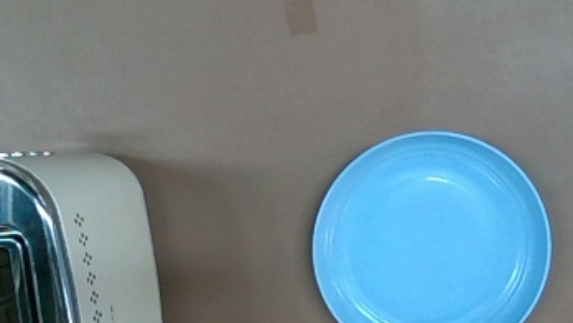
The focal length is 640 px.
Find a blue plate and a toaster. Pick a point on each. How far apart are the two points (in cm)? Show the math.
Blue plate: pixel (433, 243), depth ≈ 55.0 cm
Toaster: pixel (38, 234), depth ≈ 38.9 cm
Gap across the image ≈ 27.0 cm
Depth gap = 55.0 − 38.9 = 16.1 cm
Distance = √(gap across the image² + depth gap²) = √(27.0² + 16.1²) = 31.4 cm
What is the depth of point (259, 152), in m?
0.557
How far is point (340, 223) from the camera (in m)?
0.546
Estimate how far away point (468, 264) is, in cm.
55.1
